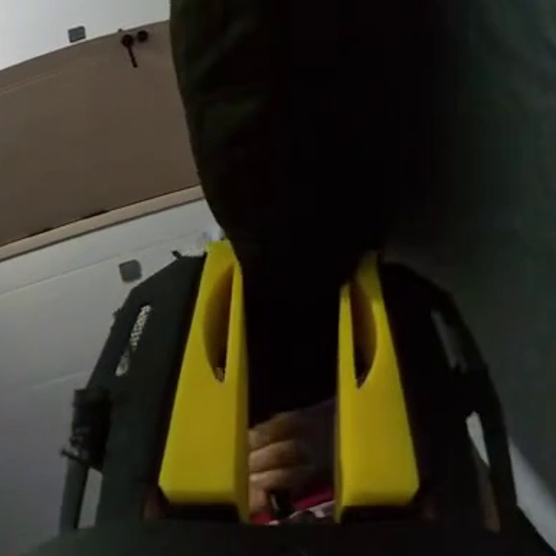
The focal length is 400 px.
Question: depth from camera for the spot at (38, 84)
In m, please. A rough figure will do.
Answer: It's 1.61 meters away.

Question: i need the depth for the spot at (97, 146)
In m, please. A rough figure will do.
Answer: The camera is 1.87 meters from the spot at (97, 146).

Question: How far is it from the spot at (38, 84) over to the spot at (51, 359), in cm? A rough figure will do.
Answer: I'd say 158 centimeters.

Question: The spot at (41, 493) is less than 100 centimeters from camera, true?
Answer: no

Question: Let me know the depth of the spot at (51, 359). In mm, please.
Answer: Its depth is about 2259 millimeters.

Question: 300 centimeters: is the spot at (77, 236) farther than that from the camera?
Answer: no

